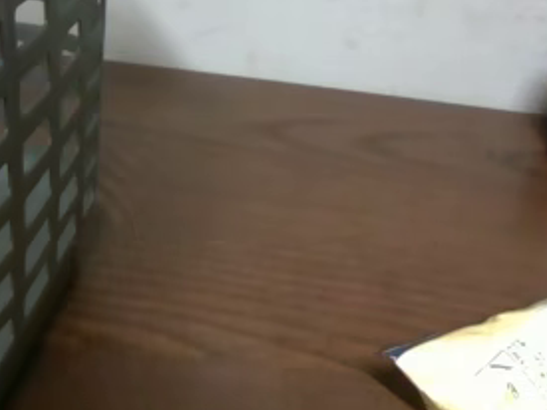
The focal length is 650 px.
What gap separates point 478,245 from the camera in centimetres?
40.3

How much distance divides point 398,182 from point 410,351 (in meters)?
0.200

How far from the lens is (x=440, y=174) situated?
1.557 feet

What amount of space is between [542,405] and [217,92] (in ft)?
1.256

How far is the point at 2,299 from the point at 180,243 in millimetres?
131

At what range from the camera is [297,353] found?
0.314 metres

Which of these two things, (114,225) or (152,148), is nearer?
(114,225)

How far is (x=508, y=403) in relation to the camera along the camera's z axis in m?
0.254

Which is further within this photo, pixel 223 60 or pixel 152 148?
pixel 223 60

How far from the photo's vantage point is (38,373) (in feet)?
0.955

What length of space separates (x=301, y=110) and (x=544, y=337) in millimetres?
319

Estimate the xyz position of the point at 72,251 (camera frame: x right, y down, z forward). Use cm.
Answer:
(-10.1, 2.4, 33.6)

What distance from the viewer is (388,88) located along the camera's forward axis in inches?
23.04

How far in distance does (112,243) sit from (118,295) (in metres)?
0.045

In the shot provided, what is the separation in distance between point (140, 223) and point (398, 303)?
15.8cm

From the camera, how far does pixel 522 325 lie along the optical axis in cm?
27.1

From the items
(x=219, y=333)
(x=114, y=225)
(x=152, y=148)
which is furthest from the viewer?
(x=152, y=148)

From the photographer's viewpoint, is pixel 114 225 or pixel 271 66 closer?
pixel 114 225

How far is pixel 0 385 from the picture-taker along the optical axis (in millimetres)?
266

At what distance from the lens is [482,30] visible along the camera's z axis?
21.67 inches

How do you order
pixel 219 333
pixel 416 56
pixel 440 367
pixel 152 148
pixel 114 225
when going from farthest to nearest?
pixel 416 56 > pixel 152 148 > pixel 114 225 > pixel 219 333 > pixel 440 367

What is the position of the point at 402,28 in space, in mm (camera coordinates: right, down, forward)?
(113, -153, 556)

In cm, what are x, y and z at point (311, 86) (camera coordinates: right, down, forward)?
(3.5, -10.7, 58.6)
